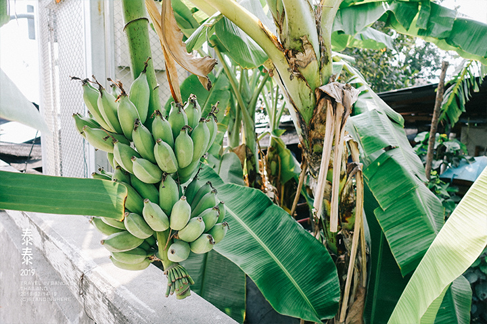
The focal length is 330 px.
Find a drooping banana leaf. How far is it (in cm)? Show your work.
Location: (395, 177)
Edge pixels: (344, 62), (419, 260)
Size in the image = sqrt((419 - 344)^2 + (260 - 62)^2) = 212 px
Actual size ≈ 72.2 cm
Depth = focal length * actual size / size in the image = 330 * 72.2 / 212 = 112.4 cm
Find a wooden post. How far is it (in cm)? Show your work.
Location: (435, 120)
Edge pixels: (426, 177), (444, 61)
Size in the image = sqrt((444 - 426)^2 + (177 - 61)^2) = 117 px
Actual size ≈ 65.9 cm
Depth = focal length * actual size / size in the image = 330 * 65.9 / 117 = 185.9 cm
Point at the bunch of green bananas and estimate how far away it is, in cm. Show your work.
Location: (155, 179)
Edge pixels: (118, 82), (187, 294)
Size in the image = sqrt((187 - 118)^2 + (294 - 82)^2) = 223 px
Actual size ≈ 42.7 cm
Depth = focal length * actual size / size in the image = 330 * 42.7 / 223 = 63.2 cm
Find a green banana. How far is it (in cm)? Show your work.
Location: (141, 94)
Edge pixels: (141, 121), (149, 57)
Size in the image = sqrt((149 - 141)^2 + (121 - 57)^2) = 64 px
Actual size ≈ 12.1 cm
Depth = focal length * actual size / size in the image = 330 * 12.1 / 64 = 62.4 cm
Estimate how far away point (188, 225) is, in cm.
63.9
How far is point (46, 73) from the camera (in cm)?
228.5
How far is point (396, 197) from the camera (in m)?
1.100
